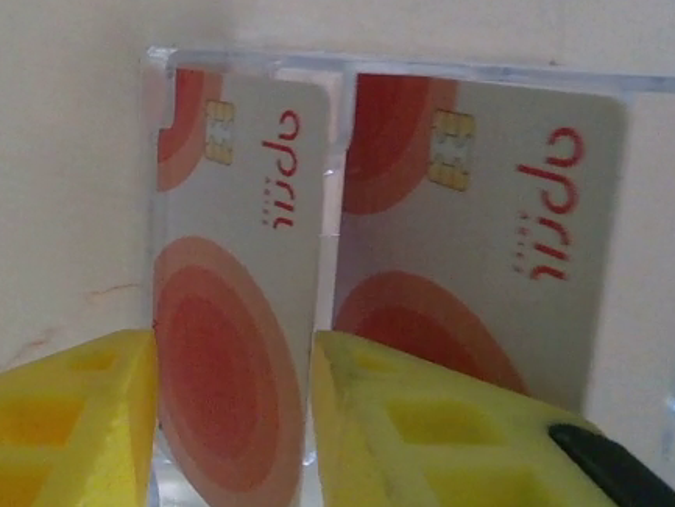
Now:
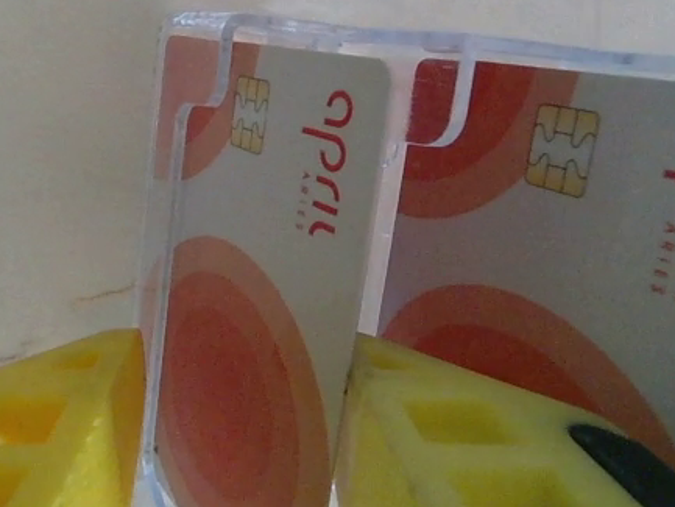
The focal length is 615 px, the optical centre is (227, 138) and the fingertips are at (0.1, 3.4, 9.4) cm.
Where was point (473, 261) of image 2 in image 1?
[398, 247]
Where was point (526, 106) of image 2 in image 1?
[424, 113]
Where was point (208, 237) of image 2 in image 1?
[193, 237]
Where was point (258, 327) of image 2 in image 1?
[240, 313]
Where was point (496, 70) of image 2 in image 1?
[402, 82]
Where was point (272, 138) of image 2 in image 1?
[238, 150]
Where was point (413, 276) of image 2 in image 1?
[355, 266]
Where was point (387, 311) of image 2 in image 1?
[338, 298]
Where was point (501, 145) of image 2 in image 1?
[409, 148]
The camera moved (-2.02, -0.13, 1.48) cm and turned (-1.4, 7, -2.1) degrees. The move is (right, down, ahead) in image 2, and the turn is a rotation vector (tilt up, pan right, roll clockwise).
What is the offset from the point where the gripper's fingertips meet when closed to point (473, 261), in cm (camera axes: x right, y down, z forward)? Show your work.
Same point in image 1: (398, 247)
Lens distortion: small
With the camera's turn undone = (398, 247) rotated by (1.4, -7, 2.1) degrees = (315, 234)
Parallax in x = 315 − 473 = -158 px
Pixels from centre = 315 − 227 = 88 px
Depth = (focal length × move right − pixels from centre × move ahead) ÷ parallax = (615 × (-2.02) − 88 × 1.48) ÷ (-158) = (-1242.3 − 130.24) ÷ (-158) = -1372.54 ÷ (-158) = 8.7 cm
Right of the camera = (x − centre x) × depth ÷ focal length = (473 − 227) × 8.7 ÷ 615 = 3.5 cm
Down from the camera = (y − centre y) × depth ÷ focal length = (261 − 138) × 8.7 ÷ 615 = 1.7 cm
Offset = (right, down, depth) − fingertips = (3.5, 1.7, 8.7) − (0.1, 3.4, 9.4) = (3.4, -1.7, -0.7) cm
Between the fingers? maybe
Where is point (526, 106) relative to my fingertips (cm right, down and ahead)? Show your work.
Same point in image 1: (424, 113)
Lens distortion: small
With the camera's turn undone = (424, 113) rotated by (1.4, -7, 2.1) degrees = (345, 105)
Parallax in x = 345 − 526 = -181 px
Pixels from centre = 345 − 227 = 118 px
Depth = (focal length × move right − pixels from centre × move ahead) ÷ parallax = (615 × (-2.02) − 118 × 1.48) ÷ (-181) = (-1242.3 − 174.64) ÷ (-181) = -1416.94 ÷ (-181) = 7.8 cm
Right of the camera = (x − centre x) × depth ÷ focal length = (526 − 227) × 7.8 ÷ 615 = 3.8 cm
Down from the camera = (y − centre y) × depth ÷ focal length = (106 − 138) × 7.8 ÷ 615 = -0.4 cm
Offset = (right, down, depth) − fingertips = (3.8, -0.4, 7.8) − (0.1, 3.4, 9.4) = (3.7, -3.8, -1.6) cm
Between the fingers? no
